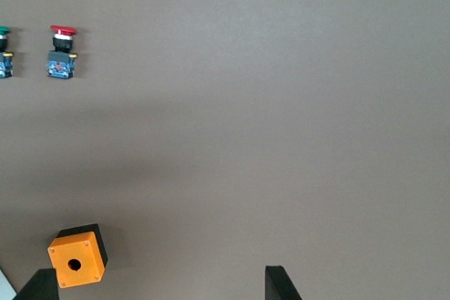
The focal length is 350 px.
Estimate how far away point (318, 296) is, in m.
0.671
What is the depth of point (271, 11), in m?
0.555
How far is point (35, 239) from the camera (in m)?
0.638
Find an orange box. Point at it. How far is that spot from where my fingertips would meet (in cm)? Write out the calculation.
Where the fingertips would meet: at (162, 273), depth ≈ 16.4 cm
Orange box: at (76, 252), depth ≈ 57.6 cm
Forward = object depth − fingertip depth = 57.6 − 16.4 = 41.2 cm
Right of the fingertips ≈ -16.7 cm
Down from the fingertips ≈ 11.6 cm
Straight-line distance = √(forward² + right² + down²) = √(41.2² + (-16.7)² + 11.6²) = 45.9 cm
